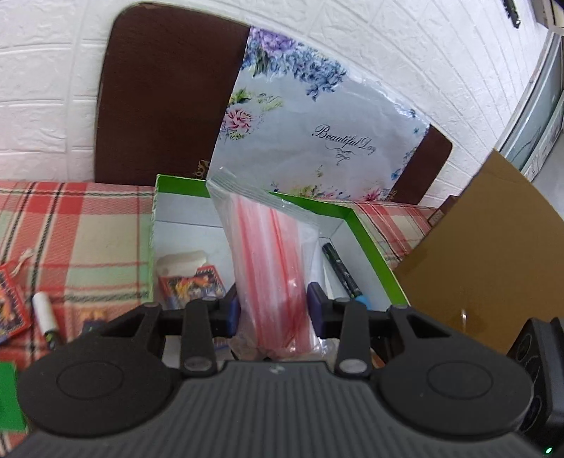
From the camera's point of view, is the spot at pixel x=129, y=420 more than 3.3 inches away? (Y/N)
N

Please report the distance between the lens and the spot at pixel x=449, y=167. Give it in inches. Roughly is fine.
28 inches, roughly.

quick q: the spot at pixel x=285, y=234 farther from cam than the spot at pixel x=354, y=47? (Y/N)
N

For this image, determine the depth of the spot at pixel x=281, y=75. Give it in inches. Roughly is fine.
It's roughly 12 inches from the lens.

